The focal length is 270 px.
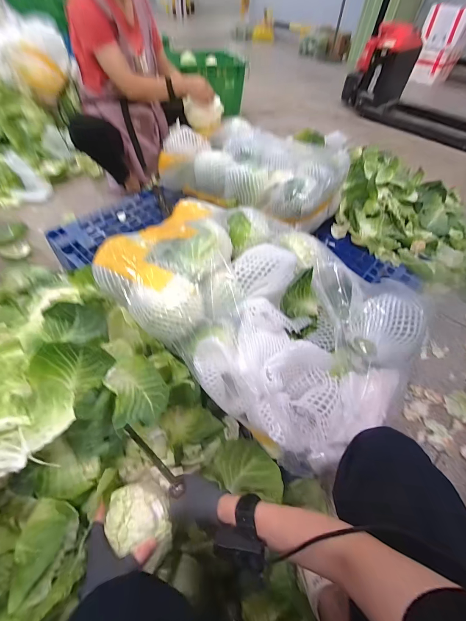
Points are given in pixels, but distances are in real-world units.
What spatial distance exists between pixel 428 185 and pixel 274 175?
0.786 m

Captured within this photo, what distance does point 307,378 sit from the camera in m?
0.594

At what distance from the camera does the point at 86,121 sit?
1.066 metres

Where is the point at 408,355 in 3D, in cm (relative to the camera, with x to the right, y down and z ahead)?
(36.5, 9.4, 55.7)

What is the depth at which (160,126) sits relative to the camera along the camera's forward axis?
4.399ft

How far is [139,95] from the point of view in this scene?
1.132 metres

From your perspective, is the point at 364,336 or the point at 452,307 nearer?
the point at 364,336

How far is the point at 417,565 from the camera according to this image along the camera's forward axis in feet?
0.911

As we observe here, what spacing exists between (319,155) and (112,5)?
94.8 centimetres

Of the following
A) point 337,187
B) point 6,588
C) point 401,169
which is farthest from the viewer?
point 401,169

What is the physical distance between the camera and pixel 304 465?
50.8 centimetres

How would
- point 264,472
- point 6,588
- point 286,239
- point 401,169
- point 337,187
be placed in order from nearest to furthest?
point 6,588, point 264,472, point 286,239, point 337,187, point 401,169

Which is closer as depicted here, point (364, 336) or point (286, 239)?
point (364, 336)

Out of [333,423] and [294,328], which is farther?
[294,328]

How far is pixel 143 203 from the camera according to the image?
46.40 inches

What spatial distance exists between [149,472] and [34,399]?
0.267 meters

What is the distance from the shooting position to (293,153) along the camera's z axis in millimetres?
1019

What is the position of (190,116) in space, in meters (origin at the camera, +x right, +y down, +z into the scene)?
(-0.191, -0.872, 1.202)

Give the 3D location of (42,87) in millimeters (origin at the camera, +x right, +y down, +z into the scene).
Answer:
(-1144, -1345, 1608)

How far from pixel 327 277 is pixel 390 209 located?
74.8 centimetres

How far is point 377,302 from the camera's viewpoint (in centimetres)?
57.6

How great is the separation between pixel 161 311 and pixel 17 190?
140.6cm

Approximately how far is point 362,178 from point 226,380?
50.07 inches
